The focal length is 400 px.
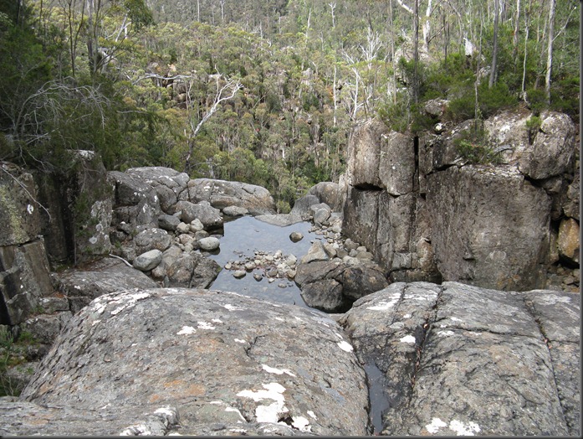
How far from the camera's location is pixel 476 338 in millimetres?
4469

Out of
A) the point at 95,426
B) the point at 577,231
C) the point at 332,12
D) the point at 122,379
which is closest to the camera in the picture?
the point at 95,426

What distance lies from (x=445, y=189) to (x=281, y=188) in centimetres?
2193

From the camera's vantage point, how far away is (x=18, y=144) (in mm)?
8727

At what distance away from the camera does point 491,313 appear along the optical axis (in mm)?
4957

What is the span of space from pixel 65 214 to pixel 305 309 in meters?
7.93

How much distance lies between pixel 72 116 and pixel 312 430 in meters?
10.2

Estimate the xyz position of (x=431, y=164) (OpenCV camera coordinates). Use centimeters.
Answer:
(408, -160, 1180)

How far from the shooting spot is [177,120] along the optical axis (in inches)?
1144

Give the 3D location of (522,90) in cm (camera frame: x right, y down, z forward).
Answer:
(617, -345, 1078)

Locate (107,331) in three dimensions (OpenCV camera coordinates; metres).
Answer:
(-2.06, 1.25, 4.52)

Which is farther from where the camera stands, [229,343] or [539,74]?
[539,74]

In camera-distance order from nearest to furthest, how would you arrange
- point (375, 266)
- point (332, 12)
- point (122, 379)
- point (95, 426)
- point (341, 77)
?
point (95, 426) < point (122, 379) < point (375, 266) < point (341, 77) < point (332, 12)

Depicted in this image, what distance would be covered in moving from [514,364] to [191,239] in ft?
44.3

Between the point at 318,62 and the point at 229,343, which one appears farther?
the point at 318,62

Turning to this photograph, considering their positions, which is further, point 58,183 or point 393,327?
point 58,183

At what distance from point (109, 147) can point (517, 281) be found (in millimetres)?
12420

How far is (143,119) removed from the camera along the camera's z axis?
18.8 meters

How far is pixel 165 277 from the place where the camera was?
42.1ft

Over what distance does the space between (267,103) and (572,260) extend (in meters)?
38.4

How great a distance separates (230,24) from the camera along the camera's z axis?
55.9m

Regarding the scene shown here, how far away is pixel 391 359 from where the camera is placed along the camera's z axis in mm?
4551

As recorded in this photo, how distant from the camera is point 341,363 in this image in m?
4.50
